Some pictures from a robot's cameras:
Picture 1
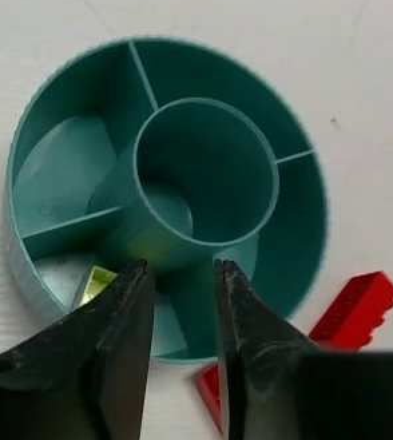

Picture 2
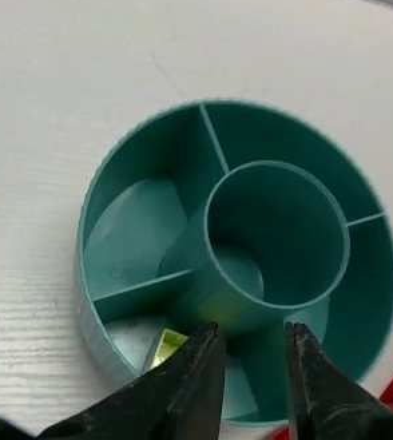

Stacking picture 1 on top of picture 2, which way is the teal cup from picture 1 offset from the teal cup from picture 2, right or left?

Left

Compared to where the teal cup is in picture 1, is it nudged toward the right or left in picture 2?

Right

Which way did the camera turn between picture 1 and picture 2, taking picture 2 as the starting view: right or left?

Right

